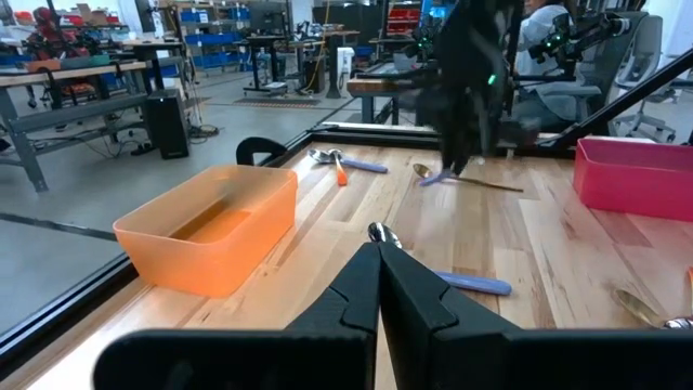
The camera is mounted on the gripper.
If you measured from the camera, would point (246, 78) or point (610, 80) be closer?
point (610, 80)

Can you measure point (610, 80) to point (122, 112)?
around 4.24 meters

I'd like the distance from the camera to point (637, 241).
around 0.41 meters

